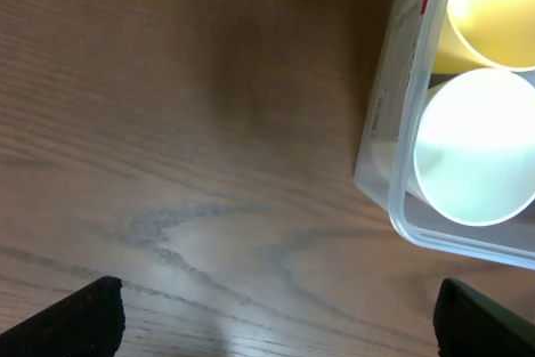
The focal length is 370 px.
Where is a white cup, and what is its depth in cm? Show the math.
Location: (485, 137)
Edges: (467, 225), (503, 69)
Span in pixels = √((503 − 467)² + (225 − 69)²) = 160 px
Actual span ≈ 7.7 cm
Depth = focal length × actual span ÷ span in pixels = 370 × 7.7 ÷ 160 = 17.8 cm
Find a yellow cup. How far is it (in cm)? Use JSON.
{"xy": [520, 6], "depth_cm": 21.5}
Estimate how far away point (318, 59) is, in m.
0.26
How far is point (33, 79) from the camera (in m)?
0.24
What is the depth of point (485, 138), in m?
0.19
